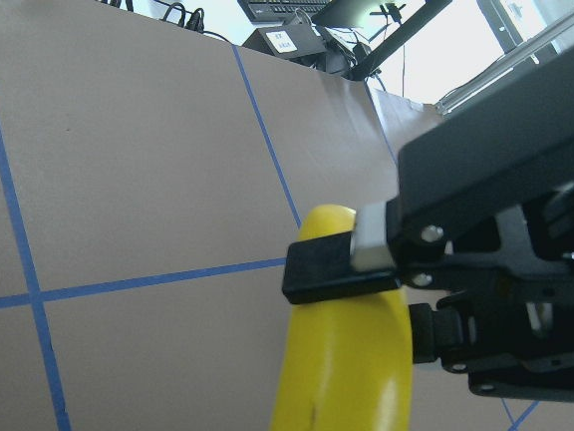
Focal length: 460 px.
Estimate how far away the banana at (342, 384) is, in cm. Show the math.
Actual span ≈ 4.6 cm
Opposite edges: (279, 384), (411, 384)
Span in pixels = 411 − 279 = 132 px
Depth = focal length × actual span ÷ span in pixels = 460 × 4.6 ÷ 132 = 16.0 cm
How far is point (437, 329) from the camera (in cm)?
19.1
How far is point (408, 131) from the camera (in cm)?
115.0
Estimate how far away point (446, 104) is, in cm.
132.1
